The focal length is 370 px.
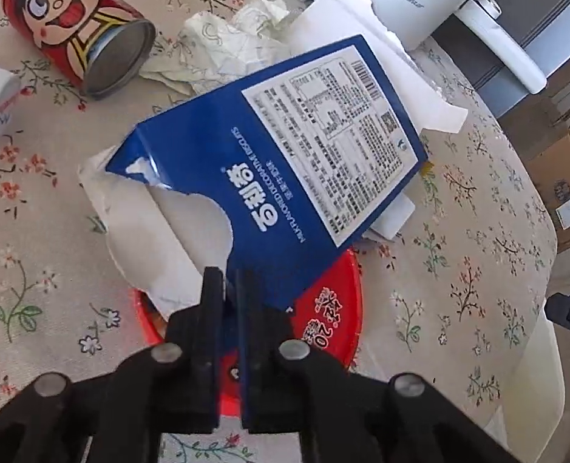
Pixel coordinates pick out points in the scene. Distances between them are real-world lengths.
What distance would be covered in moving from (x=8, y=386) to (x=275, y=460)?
122 millimetres

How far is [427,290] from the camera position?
247 millimetres

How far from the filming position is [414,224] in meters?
0.267

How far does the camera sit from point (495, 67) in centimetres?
52.6

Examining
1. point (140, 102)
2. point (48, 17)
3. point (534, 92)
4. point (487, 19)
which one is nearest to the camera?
point (48, 17)

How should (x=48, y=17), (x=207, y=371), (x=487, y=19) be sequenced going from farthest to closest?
(x=487, y=19) > (x=48, y=17) > (x=207, y=371)

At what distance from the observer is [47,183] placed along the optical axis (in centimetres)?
14.6

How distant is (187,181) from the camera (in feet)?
0.401

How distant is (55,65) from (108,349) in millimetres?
143

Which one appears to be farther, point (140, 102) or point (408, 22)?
point (408, 22)

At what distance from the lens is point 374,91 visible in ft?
0.651

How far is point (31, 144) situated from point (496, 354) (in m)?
0.355

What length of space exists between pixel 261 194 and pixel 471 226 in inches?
9.84

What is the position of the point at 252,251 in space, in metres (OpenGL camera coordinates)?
(-0.012, -0.007, -0.134)

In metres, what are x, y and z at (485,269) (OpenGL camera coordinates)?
(0.181, -0.039, -0.299)

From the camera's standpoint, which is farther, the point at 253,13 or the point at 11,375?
the point at 253,13

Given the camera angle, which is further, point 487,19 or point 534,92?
point 534,92

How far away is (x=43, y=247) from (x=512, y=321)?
364 mm

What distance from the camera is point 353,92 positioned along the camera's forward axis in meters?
0.186

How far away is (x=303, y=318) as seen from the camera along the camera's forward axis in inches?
6.92

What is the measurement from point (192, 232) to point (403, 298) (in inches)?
6.22

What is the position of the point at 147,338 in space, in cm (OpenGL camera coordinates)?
(-5.6, -4.6, -14.5)

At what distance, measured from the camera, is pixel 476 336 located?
0.259 m
